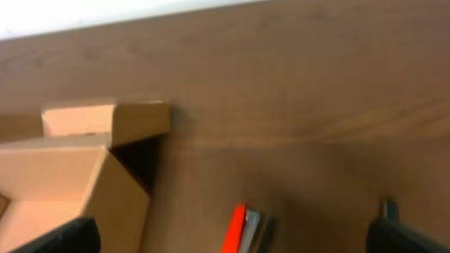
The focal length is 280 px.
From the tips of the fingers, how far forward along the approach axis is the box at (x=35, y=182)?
181 millimetres
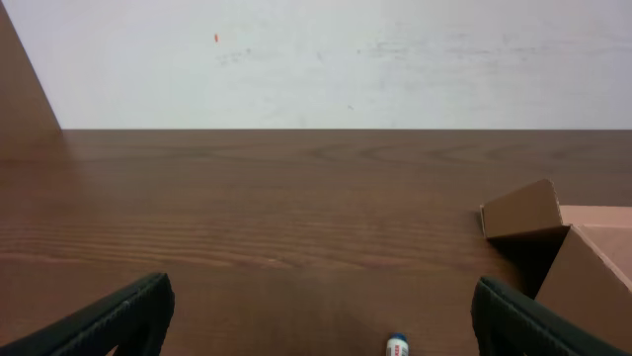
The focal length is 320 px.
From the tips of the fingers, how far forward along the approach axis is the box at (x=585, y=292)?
75 millimetres
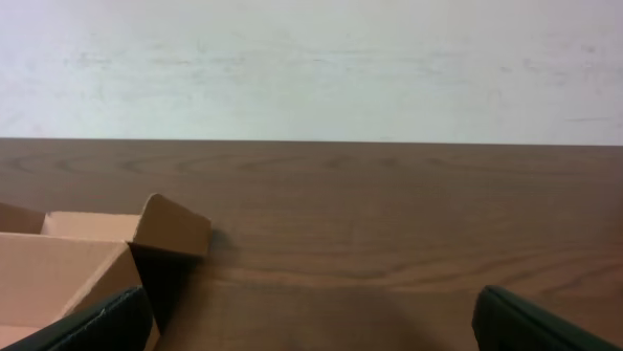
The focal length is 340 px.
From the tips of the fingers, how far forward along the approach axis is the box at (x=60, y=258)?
127 millimetres
